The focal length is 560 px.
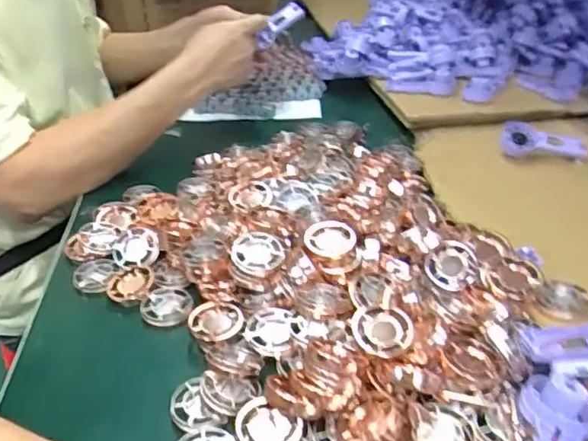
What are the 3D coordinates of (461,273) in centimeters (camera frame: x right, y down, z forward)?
(12.8, 4.0, 42.7)

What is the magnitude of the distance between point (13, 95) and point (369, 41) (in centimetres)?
48.6

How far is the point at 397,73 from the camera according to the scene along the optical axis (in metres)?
0.80

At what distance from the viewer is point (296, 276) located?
0.44 metres

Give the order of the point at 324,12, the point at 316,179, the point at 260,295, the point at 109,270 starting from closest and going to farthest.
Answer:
the point at 260,295
the point at 109,270
the point at 316,179
the point at 324,12

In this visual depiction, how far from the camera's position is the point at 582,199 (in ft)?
1.90

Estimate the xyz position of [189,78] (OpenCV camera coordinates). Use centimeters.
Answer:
(-11.9, -16.2, 63.7)

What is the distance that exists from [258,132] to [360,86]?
0.602 ft

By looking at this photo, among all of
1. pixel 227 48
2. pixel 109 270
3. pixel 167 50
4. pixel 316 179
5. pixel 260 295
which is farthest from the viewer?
pixel 167 50

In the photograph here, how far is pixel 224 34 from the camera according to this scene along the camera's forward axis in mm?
659

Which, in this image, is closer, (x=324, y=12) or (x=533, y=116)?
(x=533, y=116)

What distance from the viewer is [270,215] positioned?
499 mm

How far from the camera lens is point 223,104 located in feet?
2.66

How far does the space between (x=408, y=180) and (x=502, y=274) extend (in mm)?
191

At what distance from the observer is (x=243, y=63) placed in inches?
27.47

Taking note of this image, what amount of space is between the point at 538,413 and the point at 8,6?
663 millimetres

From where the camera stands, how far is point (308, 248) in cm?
44.2

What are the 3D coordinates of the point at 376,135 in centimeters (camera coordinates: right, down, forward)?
(11.2, -11.5, 75.8)

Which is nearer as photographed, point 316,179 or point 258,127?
point 316,179

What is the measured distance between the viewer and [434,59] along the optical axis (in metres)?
0.76

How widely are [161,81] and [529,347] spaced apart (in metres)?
0.47

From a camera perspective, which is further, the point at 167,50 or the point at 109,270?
the point at 167,50

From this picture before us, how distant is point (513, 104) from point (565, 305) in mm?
401
